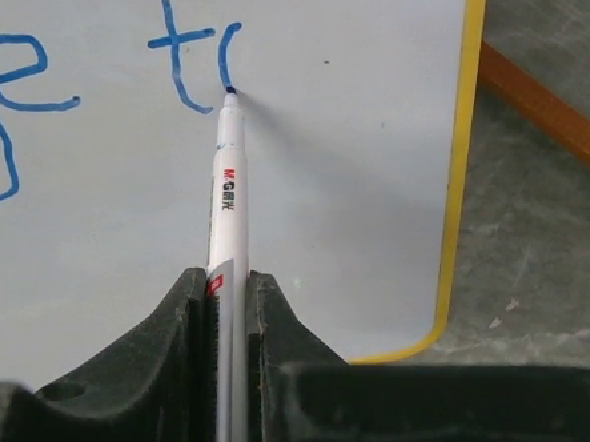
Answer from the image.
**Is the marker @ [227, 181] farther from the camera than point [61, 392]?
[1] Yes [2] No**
1

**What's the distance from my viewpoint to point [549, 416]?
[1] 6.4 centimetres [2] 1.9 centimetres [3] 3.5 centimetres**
3

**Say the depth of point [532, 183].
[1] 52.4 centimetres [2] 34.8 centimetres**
2

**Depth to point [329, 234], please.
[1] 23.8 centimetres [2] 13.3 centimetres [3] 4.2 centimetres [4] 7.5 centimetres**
1

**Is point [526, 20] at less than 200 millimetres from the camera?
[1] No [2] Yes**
1

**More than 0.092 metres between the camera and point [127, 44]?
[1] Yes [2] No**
1

